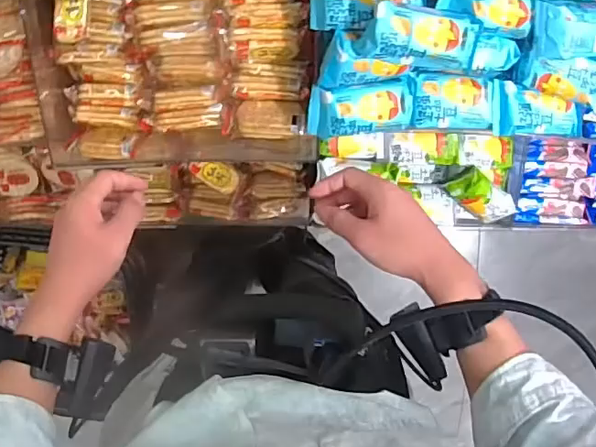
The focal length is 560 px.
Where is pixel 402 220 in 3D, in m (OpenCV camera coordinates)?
(0.090, -0.003, 0.482)

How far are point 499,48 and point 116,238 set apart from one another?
1.330ft

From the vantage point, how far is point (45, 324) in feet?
1.381

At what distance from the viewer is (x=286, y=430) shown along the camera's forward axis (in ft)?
1.216

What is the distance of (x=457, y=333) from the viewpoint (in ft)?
1.465

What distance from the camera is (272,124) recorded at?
614 millimetres

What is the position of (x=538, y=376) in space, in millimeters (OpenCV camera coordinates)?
(193, 117, 405)

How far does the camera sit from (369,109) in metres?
0.534

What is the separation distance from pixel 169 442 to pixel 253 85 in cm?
38.1

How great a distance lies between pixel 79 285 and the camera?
445 millimetres

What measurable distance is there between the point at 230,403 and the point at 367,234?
0.189m

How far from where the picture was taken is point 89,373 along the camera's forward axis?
0.457 m

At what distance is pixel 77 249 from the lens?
1.489ft

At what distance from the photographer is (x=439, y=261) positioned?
46.2 cm

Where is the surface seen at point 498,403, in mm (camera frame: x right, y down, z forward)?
(162, 138, 411)
